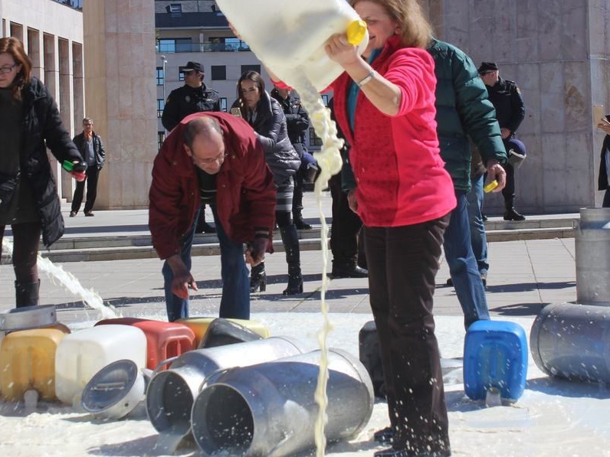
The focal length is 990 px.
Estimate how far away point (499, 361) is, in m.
4.477
